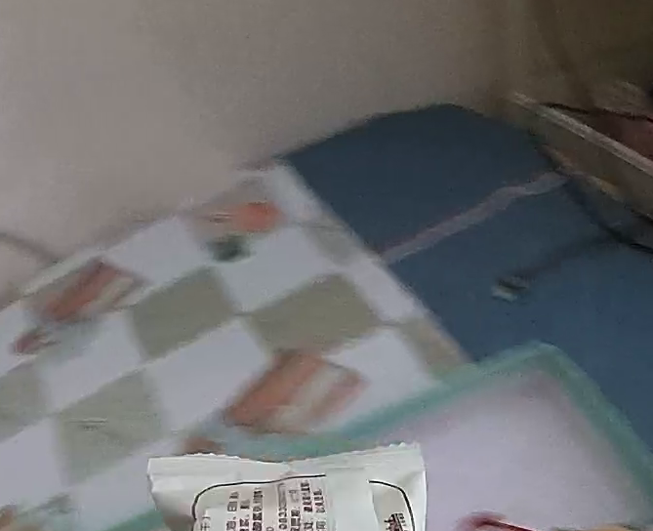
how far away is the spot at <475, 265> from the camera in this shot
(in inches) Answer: Around 14.6 inches.
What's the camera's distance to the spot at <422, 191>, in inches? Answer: Around 17.2 inches.
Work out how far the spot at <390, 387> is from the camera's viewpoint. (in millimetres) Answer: Around 306 millimetres.
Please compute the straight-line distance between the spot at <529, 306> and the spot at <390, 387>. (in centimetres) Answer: Around 10.0 centimetres.
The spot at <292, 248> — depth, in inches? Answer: Around 16.0 inches.
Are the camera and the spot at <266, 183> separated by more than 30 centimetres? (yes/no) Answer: Yes.
